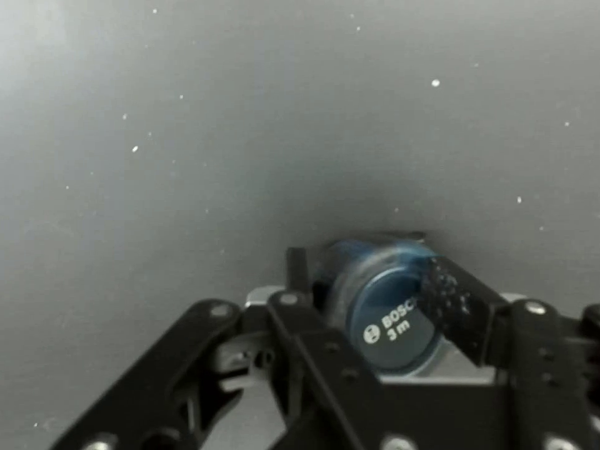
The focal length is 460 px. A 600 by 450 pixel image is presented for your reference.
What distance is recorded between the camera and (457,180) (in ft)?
0.626

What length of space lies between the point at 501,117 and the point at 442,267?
71 millimetres

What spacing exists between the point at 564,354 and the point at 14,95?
202 mm

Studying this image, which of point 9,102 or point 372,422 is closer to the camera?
point 372,422

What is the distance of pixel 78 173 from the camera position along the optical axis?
18.7 centimetres

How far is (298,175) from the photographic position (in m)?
0.189

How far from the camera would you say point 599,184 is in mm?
192

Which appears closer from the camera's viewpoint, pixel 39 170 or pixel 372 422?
pixel 372 422

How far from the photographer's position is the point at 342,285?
17.0cm

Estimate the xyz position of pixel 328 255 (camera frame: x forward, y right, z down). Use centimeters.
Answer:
(19.5, 1.2, 1.3)

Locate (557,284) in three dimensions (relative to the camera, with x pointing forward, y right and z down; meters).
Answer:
(0.204, 0.113, 0.026)

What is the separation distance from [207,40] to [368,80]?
0.064 meters

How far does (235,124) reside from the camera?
0.601 feet

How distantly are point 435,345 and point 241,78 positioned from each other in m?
0.129

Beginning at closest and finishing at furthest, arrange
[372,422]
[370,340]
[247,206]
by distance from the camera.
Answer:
1. [372,422]
2. [370,340]
3. [247,206]

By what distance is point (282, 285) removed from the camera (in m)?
0.203

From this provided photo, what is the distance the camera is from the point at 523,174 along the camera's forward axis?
0.625 feet

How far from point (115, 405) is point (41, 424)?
17.7cm

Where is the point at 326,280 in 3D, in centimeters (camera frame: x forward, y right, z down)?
(18.3, 1.1, 2.2)

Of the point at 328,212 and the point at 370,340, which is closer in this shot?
the point at 370,340

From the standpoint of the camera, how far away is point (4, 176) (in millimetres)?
187

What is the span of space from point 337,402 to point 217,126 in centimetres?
13.1

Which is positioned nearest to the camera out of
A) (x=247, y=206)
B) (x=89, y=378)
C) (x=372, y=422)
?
(x=372, y=422)
